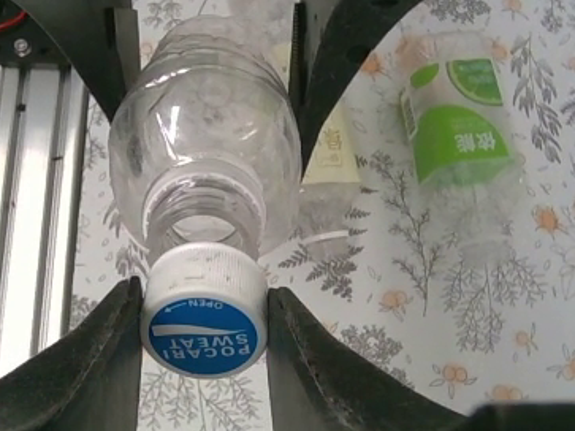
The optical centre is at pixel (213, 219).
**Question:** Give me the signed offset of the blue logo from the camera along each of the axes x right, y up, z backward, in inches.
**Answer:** (-0.1, -1.0, -5.3)

